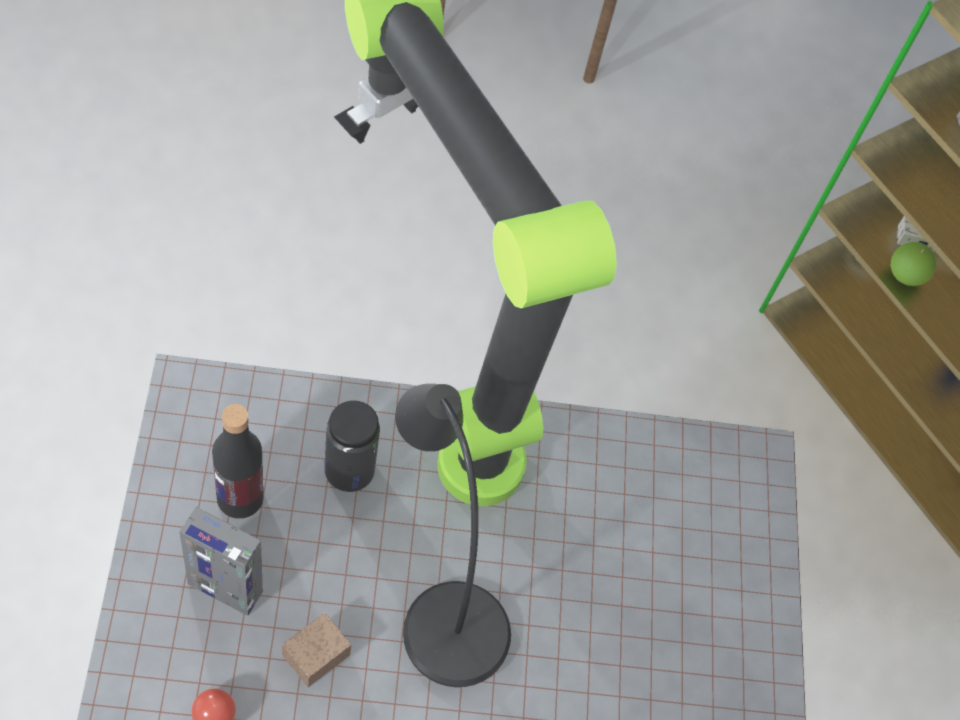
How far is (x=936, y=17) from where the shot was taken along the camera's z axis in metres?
2.323

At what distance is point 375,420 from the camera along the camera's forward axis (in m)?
1.775

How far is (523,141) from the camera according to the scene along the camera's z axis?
329.8cm

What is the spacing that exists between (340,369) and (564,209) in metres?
1.582

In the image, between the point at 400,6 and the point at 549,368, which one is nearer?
the point at 400,6

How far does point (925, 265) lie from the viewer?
2.678m

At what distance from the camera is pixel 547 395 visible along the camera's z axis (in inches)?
117.10

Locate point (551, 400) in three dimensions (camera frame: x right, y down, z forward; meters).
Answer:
(0.148, 0.084, 2.970)

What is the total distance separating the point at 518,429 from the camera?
5.779 ft

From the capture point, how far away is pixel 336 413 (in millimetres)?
1774

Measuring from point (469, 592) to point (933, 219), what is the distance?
134.0cm

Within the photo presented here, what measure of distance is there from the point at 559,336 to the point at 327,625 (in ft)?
4.606

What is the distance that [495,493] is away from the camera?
1865mm

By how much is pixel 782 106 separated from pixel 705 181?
1.049 ft

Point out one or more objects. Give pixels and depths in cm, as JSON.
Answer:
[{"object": "box", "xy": [222, 560], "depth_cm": 165.5}, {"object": "jar", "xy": [351, 446], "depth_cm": 176.2}]

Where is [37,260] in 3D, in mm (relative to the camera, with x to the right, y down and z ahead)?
(-923, -208, 2989)

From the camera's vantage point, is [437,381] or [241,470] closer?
[241,470]

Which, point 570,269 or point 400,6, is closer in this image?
point 570,269
